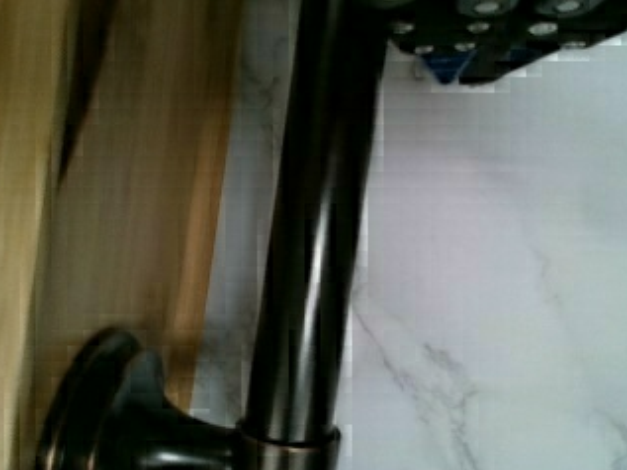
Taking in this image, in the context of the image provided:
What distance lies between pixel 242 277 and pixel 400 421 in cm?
8.3

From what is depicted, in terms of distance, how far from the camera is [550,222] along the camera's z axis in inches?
9.02

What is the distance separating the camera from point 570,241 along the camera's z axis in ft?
0.750

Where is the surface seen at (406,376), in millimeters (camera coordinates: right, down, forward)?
(36, 55, 236)

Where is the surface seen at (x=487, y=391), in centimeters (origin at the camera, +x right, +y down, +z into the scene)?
(6.7, 6.1, 23.4)

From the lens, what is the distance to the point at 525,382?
23.2 centimetres

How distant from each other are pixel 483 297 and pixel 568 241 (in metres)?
0.038

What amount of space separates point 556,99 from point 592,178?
1.29 inches

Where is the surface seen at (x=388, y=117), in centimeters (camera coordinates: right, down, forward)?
(2.9, -4.5, 23.3)

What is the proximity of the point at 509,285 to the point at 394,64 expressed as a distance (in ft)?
0.314

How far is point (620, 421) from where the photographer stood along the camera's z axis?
0.753ft

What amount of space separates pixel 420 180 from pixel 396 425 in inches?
3.77

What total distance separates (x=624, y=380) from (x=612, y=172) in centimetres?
7.9

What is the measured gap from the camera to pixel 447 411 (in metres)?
0.235

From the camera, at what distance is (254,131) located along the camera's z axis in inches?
9.30

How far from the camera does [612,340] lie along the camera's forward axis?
0.229 meters

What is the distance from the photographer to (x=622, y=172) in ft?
0.742

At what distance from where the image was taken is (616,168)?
0.743 feet
